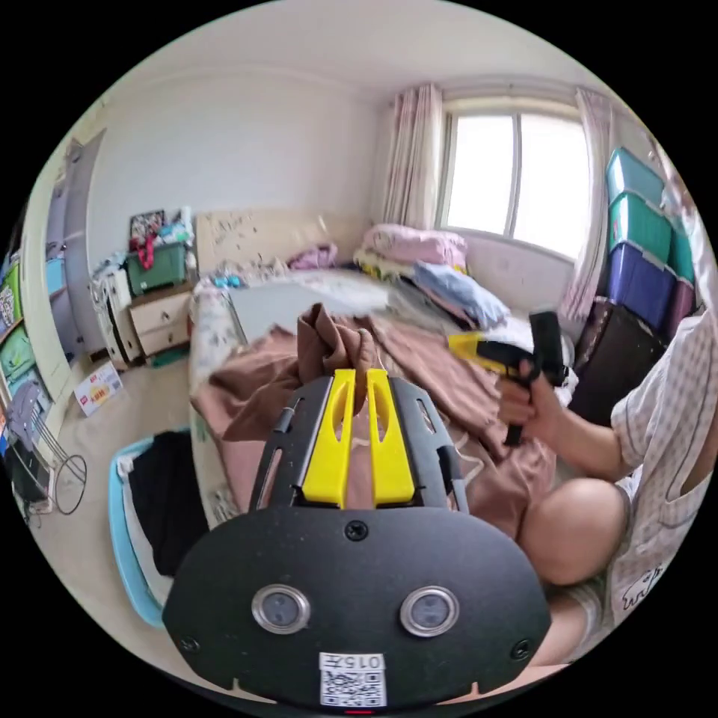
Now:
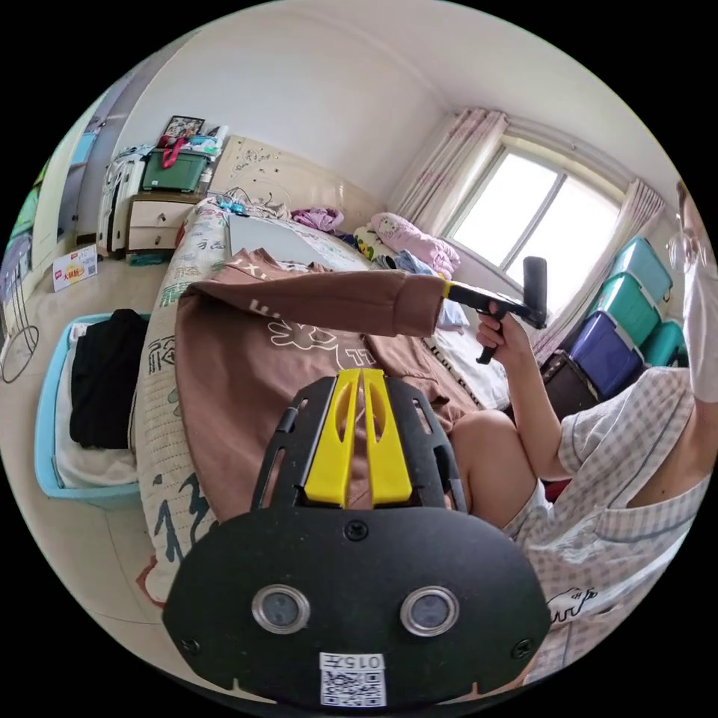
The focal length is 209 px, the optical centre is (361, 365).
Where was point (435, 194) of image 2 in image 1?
[412, 188]
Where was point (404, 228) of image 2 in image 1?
[400, 235]
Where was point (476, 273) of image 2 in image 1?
[486, 250]
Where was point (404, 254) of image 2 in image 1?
[417, 266]
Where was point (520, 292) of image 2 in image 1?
[536, 251]
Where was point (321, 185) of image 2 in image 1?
[301, 225]
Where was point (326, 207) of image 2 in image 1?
[316, 244]
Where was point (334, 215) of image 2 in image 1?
[327, 249]
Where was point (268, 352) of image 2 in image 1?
hidden
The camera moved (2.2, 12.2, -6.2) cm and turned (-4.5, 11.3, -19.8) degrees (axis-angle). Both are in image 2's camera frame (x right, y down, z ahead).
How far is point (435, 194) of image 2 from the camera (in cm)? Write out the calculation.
Match in image 1: (412, 188)
Lens distortion: too large to triangulate
Depth ≈ 186.8 cm
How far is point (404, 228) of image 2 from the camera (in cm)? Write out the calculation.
Match in image 1: (400, 235)
Lens distortion: too large to triangulate
Depth ≈ 163.6 cm
